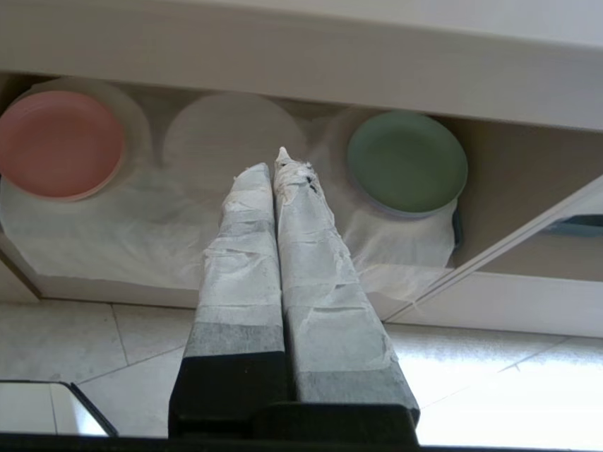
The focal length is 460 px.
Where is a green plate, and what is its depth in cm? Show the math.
Location: (407, 160)
Endpoints: (359, 126), (455, 198)
Apparent size = √((455 − 359)² + (198 − 126)²) = 120 px
True size ≈ 19.4 cm
Depth = focal length × true size / apparent size = 460 × 19.4 / 120 = 74.4 cm
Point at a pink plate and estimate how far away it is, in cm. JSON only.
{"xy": [58, 143], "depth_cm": 73.7}
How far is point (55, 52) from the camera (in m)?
0.37
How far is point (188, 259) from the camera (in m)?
0.77
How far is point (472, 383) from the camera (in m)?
1.09
